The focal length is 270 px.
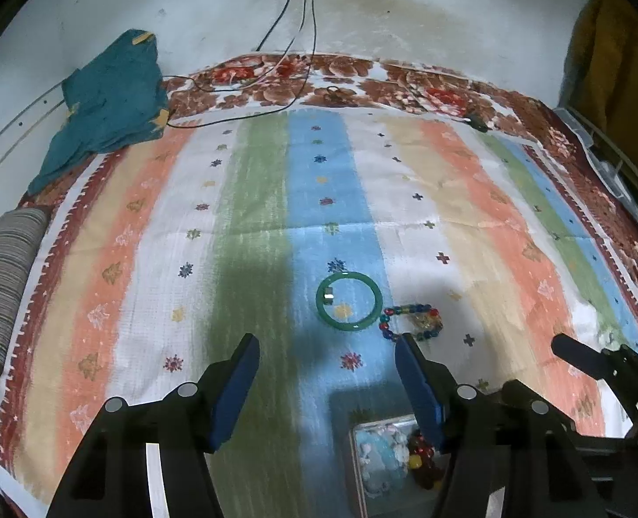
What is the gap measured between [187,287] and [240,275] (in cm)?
6.7

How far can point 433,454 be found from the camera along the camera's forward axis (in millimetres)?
187

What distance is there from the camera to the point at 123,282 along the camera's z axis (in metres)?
0.287

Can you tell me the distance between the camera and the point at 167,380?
22.2 cm

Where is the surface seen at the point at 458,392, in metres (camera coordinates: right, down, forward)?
(0.043, 0.041, 0.068)

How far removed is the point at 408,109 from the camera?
2.074 feet

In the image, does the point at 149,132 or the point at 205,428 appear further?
the point at 149,132

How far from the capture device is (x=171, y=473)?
0.122 feet

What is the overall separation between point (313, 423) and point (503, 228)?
40.6cm

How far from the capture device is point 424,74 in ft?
2.333

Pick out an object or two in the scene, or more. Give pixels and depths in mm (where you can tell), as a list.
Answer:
- small silver ring (329,295)
- striped cloth (252,228): 351 mm
- small metal tin (366,478)
- green bangle (349,301)
- multicoloured bead bracelet (411,323)
- teal cloth (111,105)

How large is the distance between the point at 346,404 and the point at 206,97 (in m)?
0.797

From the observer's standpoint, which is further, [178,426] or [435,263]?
[435,263]

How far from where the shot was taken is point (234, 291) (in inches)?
11.46

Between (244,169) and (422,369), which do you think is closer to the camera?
(422,369)

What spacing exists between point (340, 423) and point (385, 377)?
0.065m

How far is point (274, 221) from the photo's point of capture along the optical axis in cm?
36.1

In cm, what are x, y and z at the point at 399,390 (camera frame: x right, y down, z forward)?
(7.9, 12.9, 23.5)
